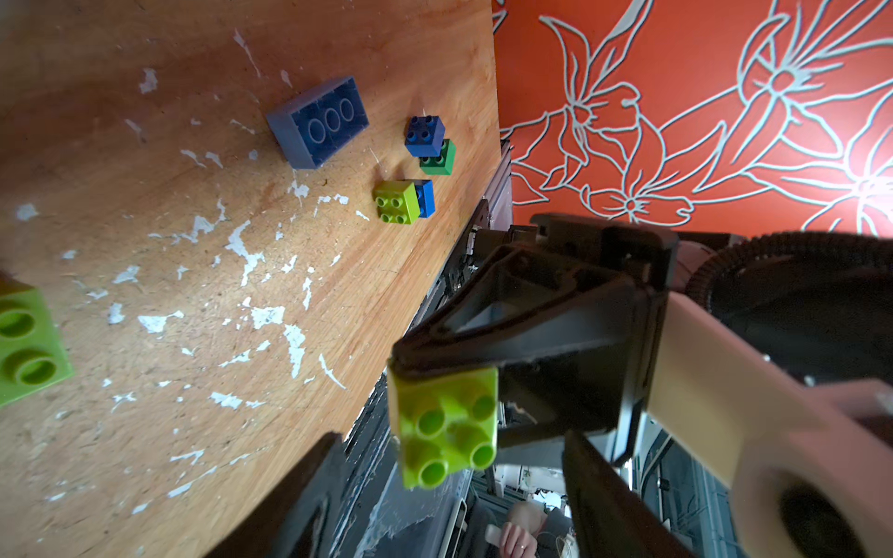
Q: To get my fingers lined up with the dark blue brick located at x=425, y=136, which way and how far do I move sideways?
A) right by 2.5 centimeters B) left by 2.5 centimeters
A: B)
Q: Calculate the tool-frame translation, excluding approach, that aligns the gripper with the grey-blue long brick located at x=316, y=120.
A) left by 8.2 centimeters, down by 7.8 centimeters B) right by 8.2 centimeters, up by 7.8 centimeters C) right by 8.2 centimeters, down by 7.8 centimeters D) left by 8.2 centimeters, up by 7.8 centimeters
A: D)
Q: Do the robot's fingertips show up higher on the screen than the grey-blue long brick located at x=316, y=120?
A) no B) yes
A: A)
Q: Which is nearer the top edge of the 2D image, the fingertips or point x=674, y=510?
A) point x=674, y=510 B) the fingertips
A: B)
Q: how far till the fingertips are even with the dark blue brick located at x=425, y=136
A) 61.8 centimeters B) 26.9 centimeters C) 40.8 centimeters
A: B)
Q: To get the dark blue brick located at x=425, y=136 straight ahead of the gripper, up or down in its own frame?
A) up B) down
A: A)
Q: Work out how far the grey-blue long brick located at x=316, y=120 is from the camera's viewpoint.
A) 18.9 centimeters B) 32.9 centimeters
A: A)
